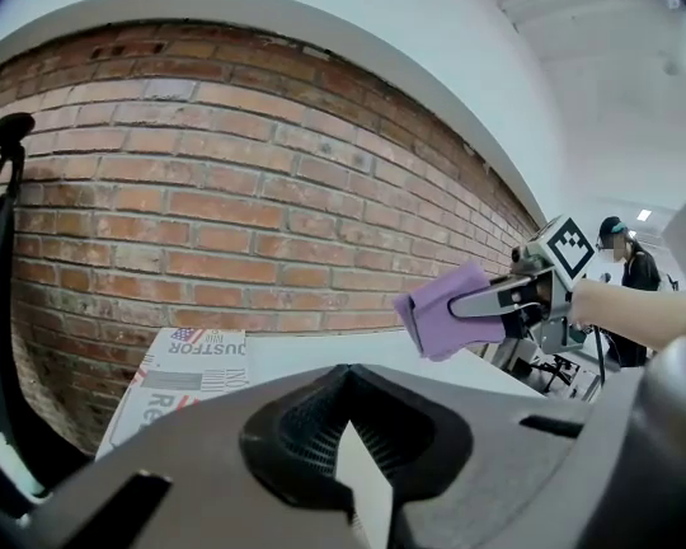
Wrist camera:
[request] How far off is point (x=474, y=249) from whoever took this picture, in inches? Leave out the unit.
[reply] 28.7
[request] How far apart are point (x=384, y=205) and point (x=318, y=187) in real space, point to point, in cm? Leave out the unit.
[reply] 18.5
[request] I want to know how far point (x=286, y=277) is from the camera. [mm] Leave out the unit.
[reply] 423
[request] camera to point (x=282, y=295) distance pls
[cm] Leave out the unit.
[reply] 42.9
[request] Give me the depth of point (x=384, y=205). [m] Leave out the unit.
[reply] 0.486
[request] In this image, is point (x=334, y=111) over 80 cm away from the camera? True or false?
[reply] false
